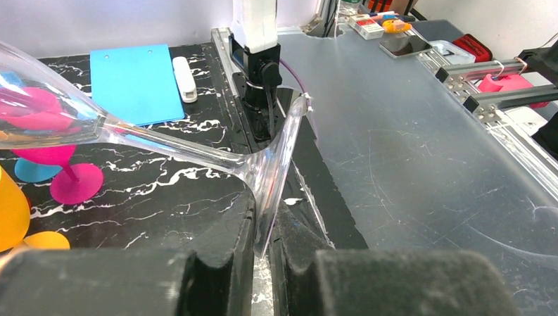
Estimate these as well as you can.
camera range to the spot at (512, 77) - 80.4 cm
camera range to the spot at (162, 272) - 3.6 cm
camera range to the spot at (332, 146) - 57.1 cm
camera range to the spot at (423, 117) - 66.1 cm
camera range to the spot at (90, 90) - 58.4 cm
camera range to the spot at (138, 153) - 50.2 cm
